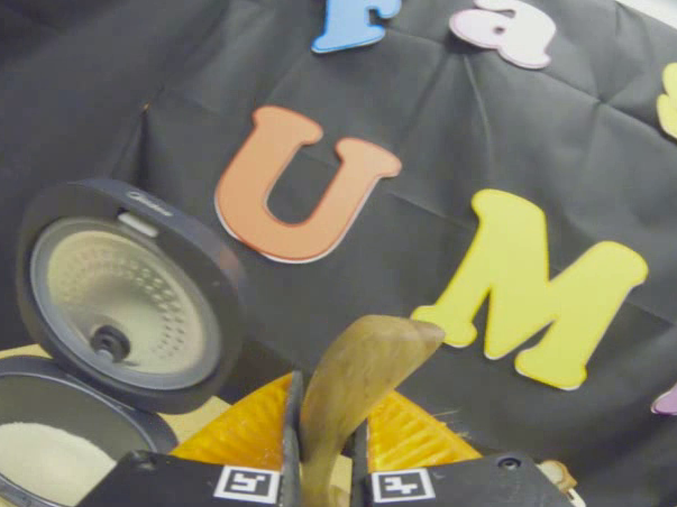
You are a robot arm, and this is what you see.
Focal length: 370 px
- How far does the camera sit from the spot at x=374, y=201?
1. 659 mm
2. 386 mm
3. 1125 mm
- 1
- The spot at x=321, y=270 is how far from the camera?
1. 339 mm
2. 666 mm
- 2
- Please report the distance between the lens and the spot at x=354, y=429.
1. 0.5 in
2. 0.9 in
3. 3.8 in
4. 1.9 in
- 3
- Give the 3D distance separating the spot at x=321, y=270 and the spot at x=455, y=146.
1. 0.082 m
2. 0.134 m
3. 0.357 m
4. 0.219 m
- 3
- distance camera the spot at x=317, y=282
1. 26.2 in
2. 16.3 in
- 1
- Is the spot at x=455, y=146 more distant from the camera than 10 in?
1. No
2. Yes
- 2
